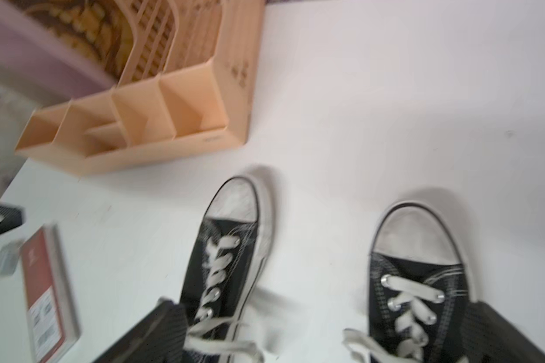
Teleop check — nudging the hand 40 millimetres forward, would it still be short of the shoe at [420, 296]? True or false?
true
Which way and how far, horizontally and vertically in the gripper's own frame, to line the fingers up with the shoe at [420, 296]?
right 8.0 centimetres, down 10.7 centimetres
